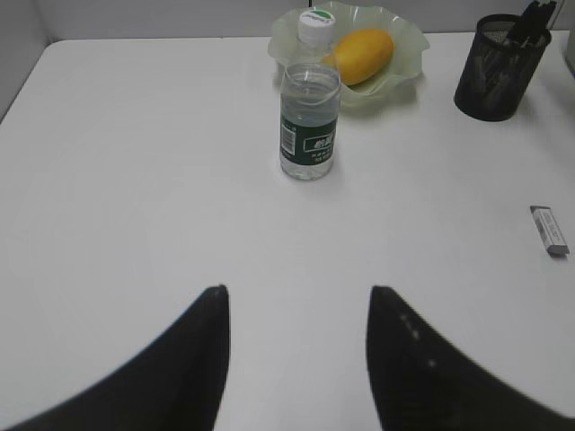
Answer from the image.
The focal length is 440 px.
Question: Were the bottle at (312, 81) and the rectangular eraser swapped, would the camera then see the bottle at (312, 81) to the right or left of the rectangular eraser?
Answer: Right.

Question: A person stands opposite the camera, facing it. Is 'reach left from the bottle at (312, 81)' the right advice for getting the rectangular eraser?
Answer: Yes.

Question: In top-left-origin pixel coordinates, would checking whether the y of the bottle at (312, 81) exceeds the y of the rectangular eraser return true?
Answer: No.

